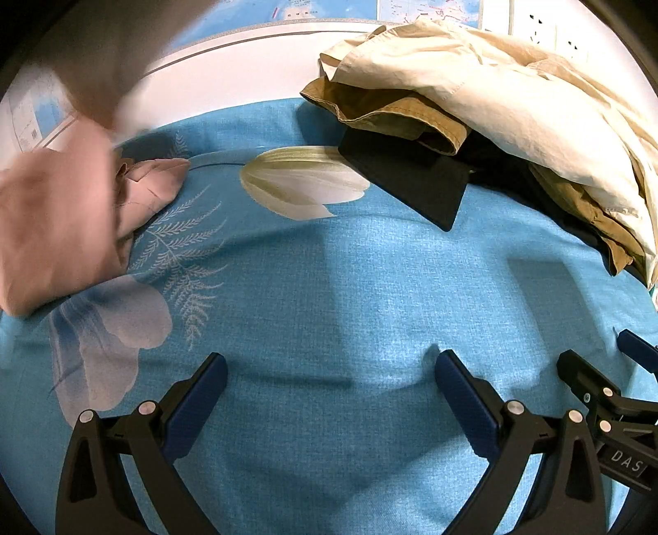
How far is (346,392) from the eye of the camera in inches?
4.21

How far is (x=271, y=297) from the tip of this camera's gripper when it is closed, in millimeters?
43

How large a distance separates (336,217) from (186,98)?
290 mm

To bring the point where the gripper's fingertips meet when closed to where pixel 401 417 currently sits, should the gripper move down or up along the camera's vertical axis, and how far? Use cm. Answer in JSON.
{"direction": "down", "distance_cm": 2.4}

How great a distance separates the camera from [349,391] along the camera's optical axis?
107 mm

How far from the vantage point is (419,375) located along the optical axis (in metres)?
0.11

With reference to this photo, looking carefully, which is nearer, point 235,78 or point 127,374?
point 127,374

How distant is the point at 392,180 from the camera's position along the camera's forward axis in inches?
7.65

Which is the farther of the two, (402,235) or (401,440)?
(402,235)

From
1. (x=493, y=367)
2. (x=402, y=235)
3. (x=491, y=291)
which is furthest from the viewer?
(x=402, y=235)

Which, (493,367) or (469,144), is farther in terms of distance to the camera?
(469,144)

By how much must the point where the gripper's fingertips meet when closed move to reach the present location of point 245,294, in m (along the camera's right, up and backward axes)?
(-0.047, 0.030, -0.009)

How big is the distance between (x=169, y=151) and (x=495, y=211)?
0.41 meters

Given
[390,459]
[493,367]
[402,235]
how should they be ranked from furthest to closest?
[402,235] → [493,367] → [390,459]

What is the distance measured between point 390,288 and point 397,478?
99mm

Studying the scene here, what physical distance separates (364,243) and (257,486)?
0.488ft

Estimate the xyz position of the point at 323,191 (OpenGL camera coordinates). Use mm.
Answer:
(-4, 76, -196)

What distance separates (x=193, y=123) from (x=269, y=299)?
0.30m

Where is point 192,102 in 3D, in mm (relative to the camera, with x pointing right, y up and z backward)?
(-184, 248, -238)

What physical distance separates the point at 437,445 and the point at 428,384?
0.03 meters

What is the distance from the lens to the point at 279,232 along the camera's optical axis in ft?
0.55

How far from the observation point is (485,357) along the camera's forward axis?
11.3 cm

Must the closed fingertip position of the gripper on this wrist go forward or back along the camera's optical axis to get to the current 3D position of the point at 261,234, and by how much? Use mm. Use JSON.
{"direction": "forward", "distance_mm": 36}

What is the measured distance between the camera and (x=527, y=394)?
0.316 ft

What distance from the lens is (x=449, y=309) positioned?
0.429 feet

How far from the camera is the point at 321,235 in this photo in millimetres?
165

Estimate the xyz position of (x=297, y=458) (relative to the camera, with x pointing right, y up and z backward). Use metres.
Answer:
(-0.013, -0.073, -0.089)
